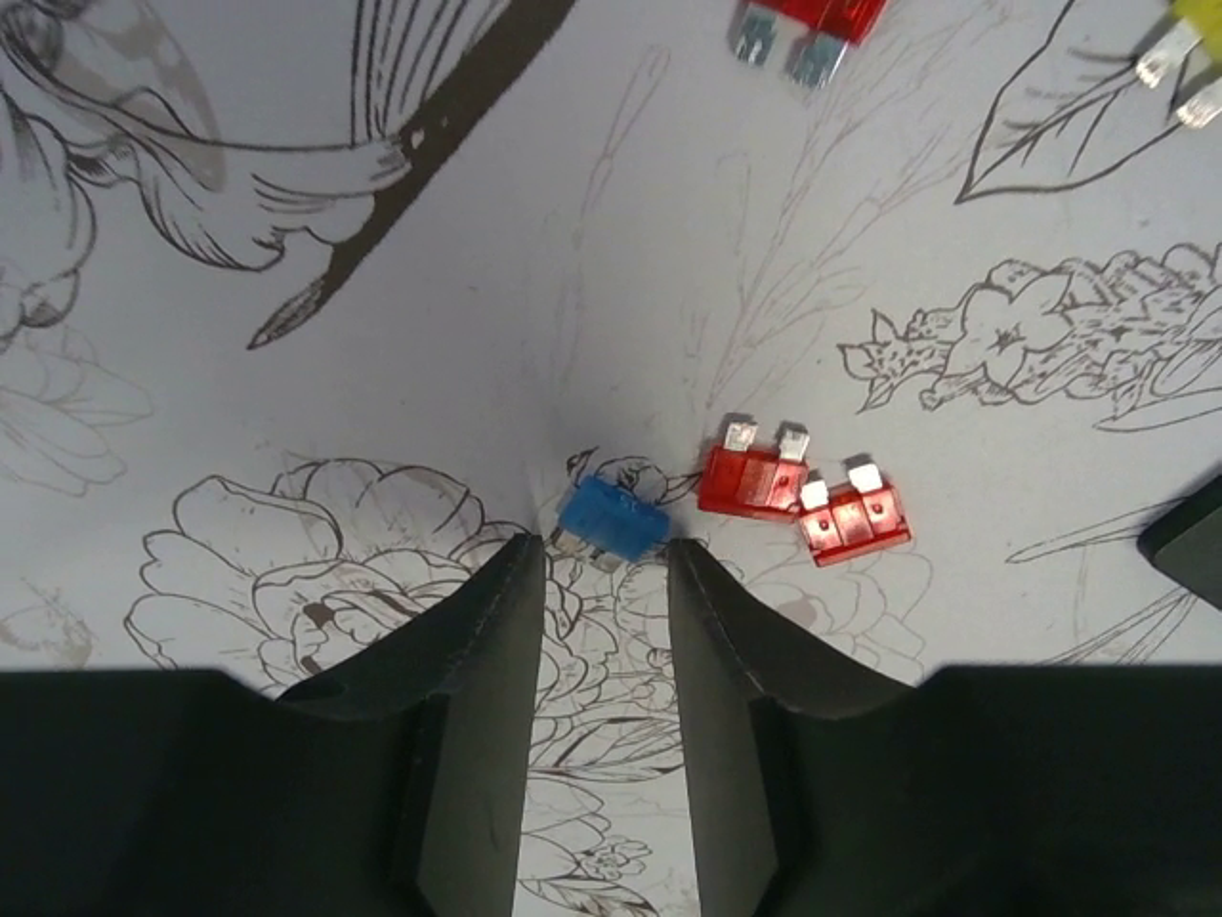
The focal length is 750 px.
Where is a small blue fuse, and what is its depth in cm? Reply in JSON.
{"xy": [608, 526], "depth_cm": 14.5}
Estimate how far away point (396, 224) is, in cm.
11.8
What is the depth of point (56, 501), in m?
0.153
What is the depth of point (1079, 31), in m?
0.099
